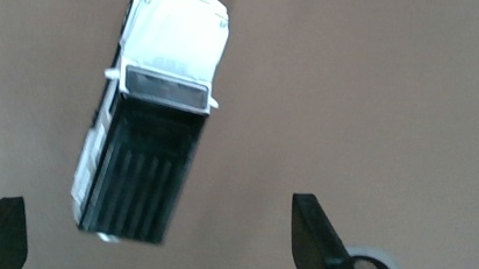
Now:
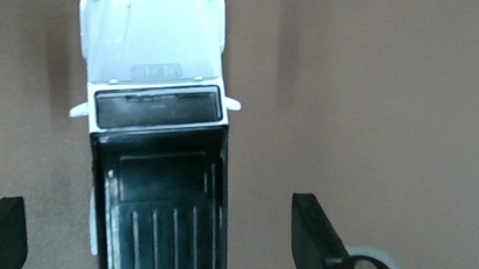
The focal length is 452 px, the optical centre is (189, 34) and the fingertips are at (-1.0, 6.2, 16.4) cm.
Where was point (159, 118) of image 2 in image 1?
[165, 95]
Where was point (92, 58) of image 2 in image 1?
[131, 41]
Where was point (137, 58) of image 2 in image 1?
[161, 52]
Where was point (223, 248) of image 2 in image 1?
[178, 198]
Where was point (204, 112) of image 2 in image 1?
[194, 101]
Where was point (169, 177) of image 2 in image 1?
[160, 135]
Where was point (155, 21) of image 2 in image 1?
[180, 31]
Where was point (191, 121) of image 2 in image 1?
[185, 104]
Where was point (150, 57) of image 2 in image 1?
[169, 54]
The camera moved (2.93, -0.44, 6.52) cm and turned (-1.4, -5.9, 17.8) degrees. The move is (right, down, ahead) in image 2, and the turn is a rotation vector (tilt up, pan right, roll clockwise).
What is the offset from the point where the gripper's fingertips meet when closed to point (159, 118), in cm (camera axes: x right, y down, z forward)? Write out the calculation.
In image 1: (165, 95)
Lens distortion: small
Corrected for the turn = (165, 95) rotated by (1.4, 5.9, -17.8) degrees = (229, 81)
Parallax in x = 229 - 159 = 70 px
Pixels from centre = 229 - 189 = 40 px
Depth = (focal length * move right - pixels from centre * move ahead) / parallax = (452 * 2.93 - 40 * 6.52) / 70 = (1324.36 - 260.8) / 70 = 1063.56 / 70 = 15.2 cm
Right of the camera = (x - centre x) * depth / focal length = (159 - 189) * 15.2 / 452 = -1.0 cm
Down from the camera = (y - centre y) * depth / focal length = (118 - 34) * 15.2 / 452 = 2.8 cm
From the fingertips = (right, down, depth) - fingertips = (-1.0, 2.8, 15.2) - (-1.0, 6.2, 16.4) = (0.0, -3.4, -1.2) cm
Between the fingers? no
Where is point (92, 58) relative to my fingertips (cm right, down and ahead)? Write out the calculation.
In image 1: (131, 41)
Lens distortion: small
Corrected for the turn = (131, 41) rotated by (1.4, 5.9, -17.8) degrees = (180, 40)
Parallax in x = 180 - 92 = 88 px
Pixels from centre = 180 - 189 = -9 px
Depth = (focal length * move right - pixels from centre * move ahead) / parallax = (452 * 2.93 - (-9) * 6.52) / 88 = (1324.36 - (-58.68)) / 88 = 1383.04 / 88 = 15.7 cm
Right of the camera = (x - centre x) * depth / focal length = (92 - 189) * 15.7 / 452 = -3.4 cm
Down from the camera = (y - centre y) * depth / focal length = (58 - 34) * 15.7 / 452 = 0.8 cm
From the fingertips = (right, down, depth) - fingertips = (-3.4, 0.8, 15.7) - (-1.0, 6.2, 16.4) = (-2.4, -5.4, -0.7) cm
Between the fingers? no
